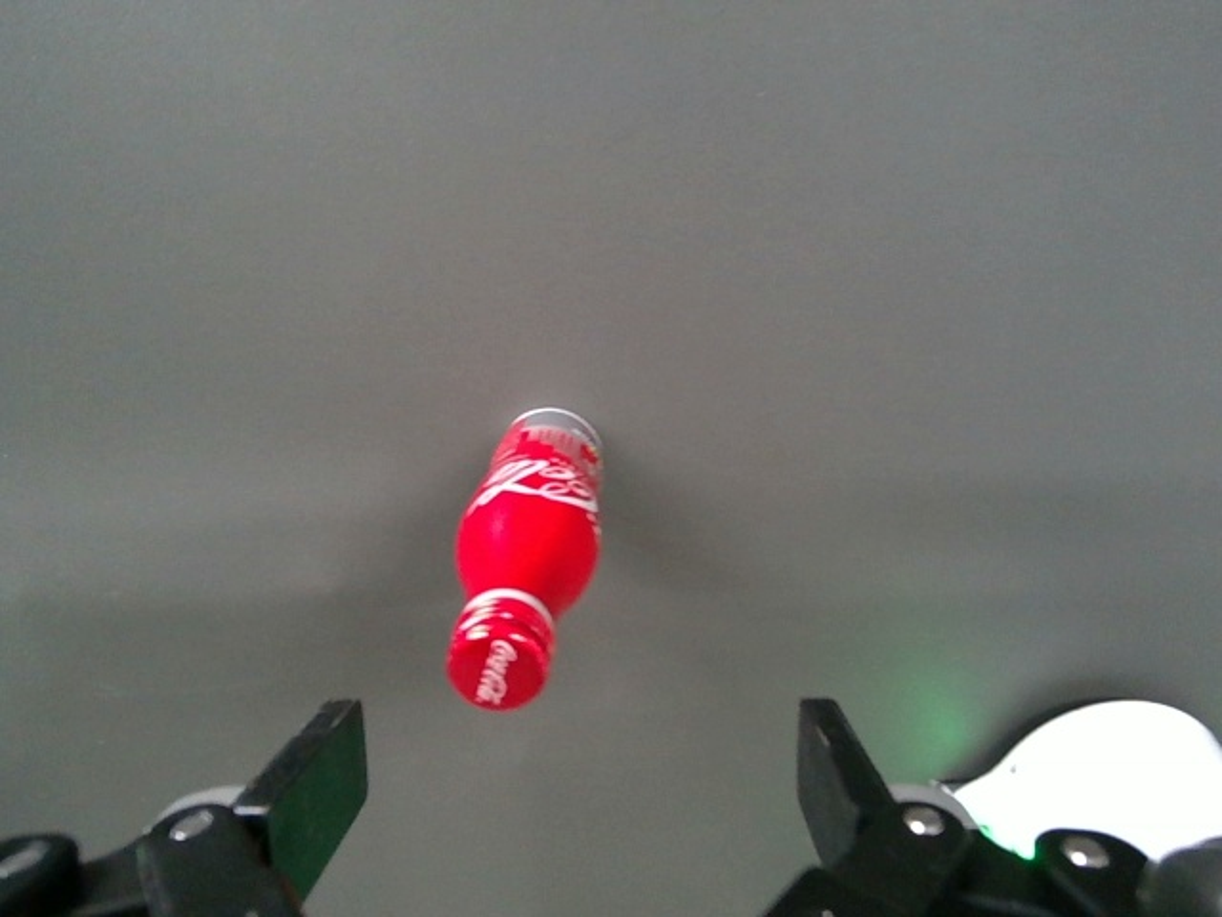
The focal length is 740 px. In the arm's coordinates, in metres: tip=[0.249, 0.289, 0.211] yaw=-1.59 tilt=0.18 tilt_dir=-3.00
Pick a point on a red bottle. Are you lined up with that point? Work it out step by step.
Red bottle: pixel (527, 533)
Going straight down, the gripper lands at: (584, 498)
Gap right in the picture ≈ -0.019 m
Gap up in the picture ≈ -0.001 m
Picture right, in the arm's axes = (cos(yaw), sin(yaw)) = (cos(-1.59), sin(-1.59)) = (-0.019, -1.000)
Picture up, in the arm's axes = (-sin(yaw), cos(yaw)) = (1.000, -0.019)
Move = gap right · picture right + gap up · picture up = -0.019 · (-0.019, -1.000) + (-0.001) · (1.000, -0.019) = (-0.001, 0.019) m
Target = tip + move = (0.249, 0.289) + (-0.001, 0.019) = (0.248, 0.308) m
Length of the move = √((-0.001)² + 0.019²) = 0.019 m
Lined up (within 0.02 m)? 0.019 < 0.02, so yes
